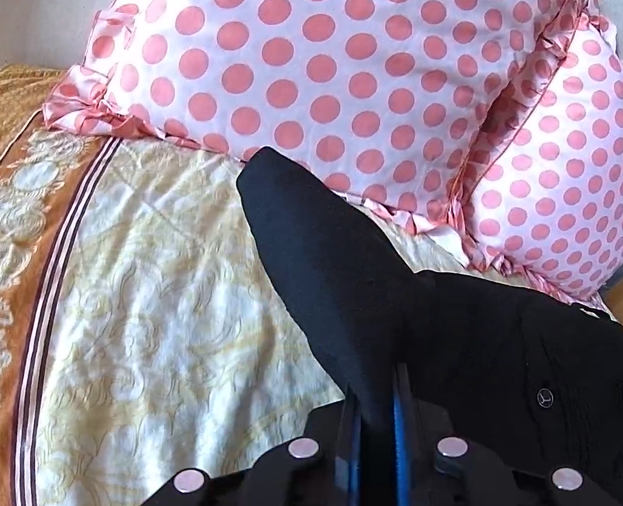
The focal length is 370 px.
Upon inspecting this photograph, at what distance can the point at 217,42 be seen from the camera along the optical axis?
29.1 centimetres

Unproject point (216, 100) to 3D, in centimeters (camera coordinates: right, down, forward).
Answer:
(-9.3, -14.1, 31.9)

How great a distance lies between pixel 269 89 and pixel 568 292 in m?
0.571

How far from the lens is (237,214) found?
1.004 feet

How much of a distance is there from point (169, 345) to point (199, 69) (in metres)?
0.239

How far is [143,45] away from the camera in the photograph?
0.944 feet

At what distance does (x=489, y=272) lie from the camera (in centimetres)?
44.7

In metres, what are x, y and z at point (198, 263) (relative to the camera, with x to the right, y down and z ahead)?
(-0.079, 0.006, 0.252)

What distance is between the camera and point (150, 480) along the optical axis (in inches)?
5.87

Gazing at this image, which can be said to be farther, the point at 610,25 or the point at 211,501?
the point at 610,25

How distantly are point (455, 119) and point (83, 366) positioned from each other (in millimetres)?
412

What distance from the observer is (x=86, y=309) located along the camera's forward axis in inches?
7.73

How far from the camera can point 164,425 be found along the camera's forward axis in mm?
172

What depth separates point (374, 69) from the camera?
32.9 centimetres

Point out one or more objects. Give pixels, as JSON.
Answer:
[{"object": "small round button", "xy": [544, 398]}, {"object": "black pants", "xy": [440, 336]}]

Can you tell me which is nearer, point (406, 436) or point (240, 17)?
point (406, 436)

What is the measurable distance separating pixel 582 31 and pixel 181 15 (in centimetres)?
50.4
